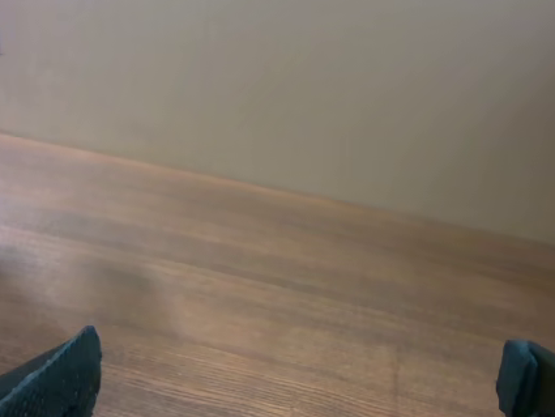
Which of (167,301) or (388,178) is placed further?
(388,178)

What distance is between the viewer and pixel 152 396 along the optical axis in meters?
0.30

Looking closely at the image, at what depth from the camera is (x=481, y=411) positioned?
0.32m

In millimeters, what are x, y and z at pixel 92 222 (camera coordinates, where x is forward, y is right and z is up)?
(486, -205, -16)

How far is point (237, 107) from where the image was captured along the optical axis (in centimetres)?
60.3

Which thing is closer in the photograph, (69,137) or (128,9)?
(128,9)

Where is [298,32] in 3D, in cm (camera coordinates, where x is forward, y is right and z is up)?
(54.6, 2.8, 22.9)

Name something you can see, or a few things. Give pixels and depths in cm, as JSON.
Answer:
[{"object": "plain wall", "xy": [350, 75], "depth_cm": 55.5}]

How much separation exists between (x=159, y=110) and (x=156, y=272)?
295mm

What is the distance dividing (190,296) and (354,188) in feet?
1.04

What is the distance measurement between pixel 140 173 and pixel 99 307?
0.29 m

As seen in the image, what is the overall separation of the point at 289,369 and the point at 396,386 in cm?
8.6

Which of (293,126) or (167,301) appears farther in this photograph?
(293,126)

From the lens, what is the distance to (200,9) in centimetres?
55.8

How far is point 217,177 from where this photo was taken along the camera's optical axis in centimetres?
64.7

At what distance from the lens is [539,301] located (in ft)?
1.51

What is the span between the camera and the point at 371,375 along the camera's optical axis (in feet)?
1.10

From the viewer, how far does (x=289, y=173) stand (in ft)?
2.06
